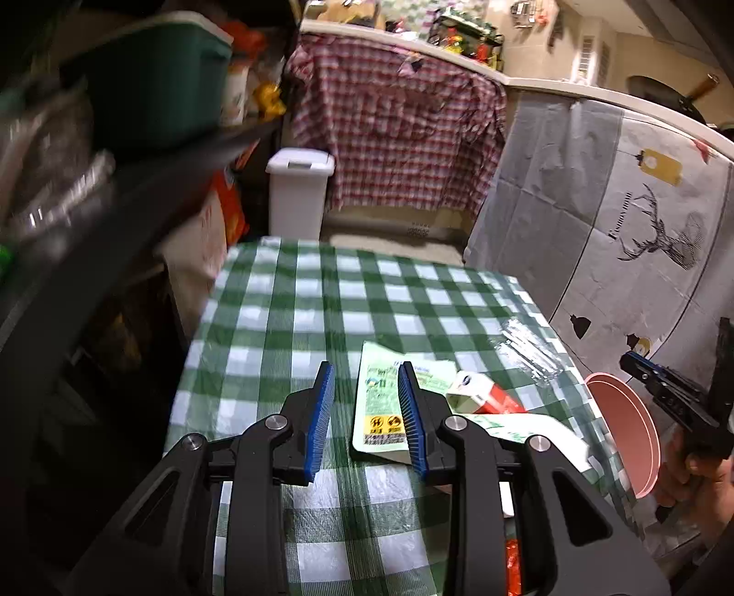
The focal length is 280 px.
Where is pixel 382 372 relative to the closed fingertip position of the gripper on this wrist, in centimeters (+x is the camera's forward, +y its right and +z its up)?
(11.7, 1.4, -3.2)

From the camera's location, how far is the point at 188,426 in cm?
17.1

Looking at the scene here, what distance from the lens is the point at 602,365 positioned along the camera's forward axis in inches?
19.18

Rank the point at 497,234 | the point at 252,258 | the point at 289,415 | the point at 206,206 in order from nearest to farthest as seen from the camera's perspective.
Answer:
the point at 289,415
the point at 252,258
the point at 206,206
the point at 497,234

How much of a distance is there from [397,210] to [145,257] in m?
0.990

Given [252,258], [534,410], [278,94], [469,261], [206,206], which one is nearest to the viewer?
[534,410]

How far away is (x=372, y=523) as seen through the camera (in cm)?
14.9

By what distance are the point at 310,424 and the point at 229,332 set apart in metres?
0.214

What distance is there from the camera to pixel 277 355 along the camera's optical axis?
0.249m

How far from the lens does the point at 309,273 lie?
0.359m

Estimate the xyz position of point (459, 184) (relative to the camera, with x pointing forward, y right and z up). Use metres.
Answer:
(1.032, 0.371, 0.458)

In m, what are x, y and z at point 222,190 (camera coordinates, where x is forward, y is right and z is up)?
(0.528, -0.318, 0.238)

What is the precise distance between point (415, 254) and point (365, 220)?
24.8cm

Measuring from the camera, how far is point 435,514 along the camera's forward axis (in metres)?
0.159

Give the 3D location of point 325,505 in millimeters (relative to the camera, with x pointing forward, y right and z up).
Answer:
(154, -29, -143)

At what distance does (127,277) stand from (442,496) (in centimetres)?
41.3

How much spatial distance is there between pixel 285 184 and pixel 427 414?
77.8 cm

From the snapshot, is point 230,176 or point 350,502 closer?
point 350,502

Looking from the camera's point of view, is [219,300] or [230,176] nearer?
[219,300]

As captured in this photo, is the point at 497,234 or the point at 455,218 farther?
the point at 455,218

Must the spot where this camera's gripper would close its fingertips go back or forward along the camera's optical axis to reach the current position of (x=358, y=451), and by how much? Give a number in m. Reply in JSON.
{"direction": "forward", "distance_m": 0.064}

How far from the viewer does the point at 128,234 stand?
0.132 meters

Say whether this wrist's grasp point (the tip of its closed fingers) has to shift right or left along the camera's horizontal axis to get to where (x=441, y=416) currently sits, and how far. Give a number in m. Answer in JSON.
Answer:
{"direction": "right", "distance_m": 0.024}

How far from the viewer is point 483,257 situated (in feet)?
3.342

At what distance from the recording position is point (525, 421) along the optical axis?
158mm

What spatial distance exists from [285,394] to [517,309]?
0.351 m

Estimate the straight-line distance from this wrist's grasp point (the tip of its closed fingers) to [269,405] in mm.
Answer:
123
